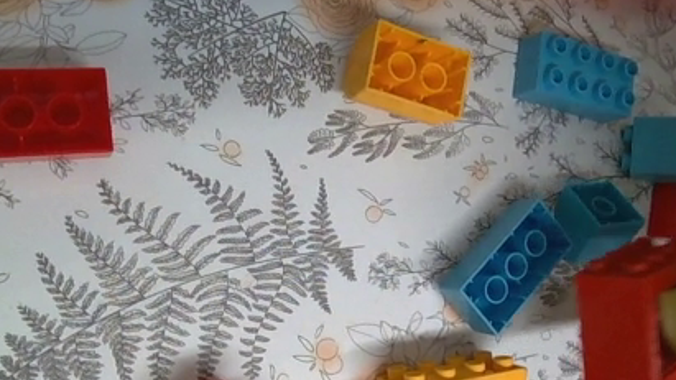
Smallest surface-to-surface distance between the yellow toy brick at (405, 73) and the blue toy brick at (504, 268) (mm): 55
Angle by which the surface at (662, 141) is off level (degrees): 49
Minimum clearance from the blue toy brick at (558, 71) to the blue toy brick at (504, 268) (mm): 53
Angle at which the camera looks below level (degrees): 67
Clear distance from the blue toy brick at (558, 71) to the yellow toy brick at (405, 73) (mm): 46
